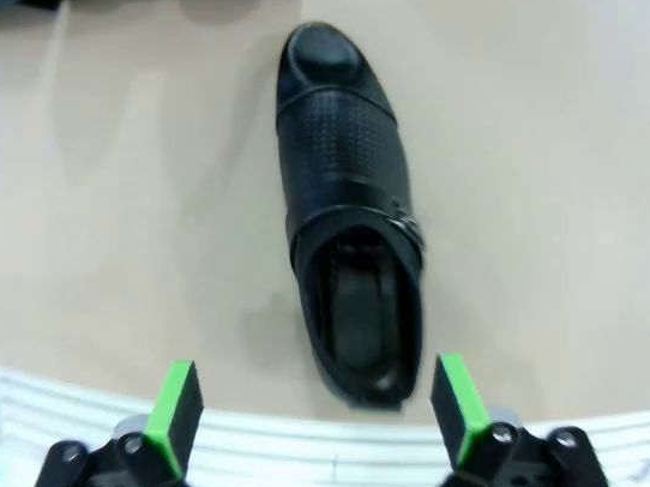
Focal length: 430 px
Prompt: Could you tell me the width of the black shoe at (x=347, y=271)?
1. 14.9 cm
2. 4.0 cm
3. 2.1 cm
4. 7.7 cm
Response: 4. 7.7 cm

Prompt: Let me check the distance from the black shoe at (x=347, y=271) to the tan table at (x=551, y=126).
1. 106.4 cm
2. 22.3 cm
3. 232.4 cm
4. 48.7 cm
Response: 2. 22.3 cm

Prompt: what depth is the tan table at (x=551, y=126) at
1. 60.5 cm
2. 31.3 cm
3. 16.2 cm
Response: 2. 31.3 cm

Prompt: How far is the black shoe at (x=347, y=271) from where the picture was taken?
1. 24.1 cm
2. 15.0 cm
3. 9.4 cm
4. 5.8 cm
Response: 1. 24.1 cm

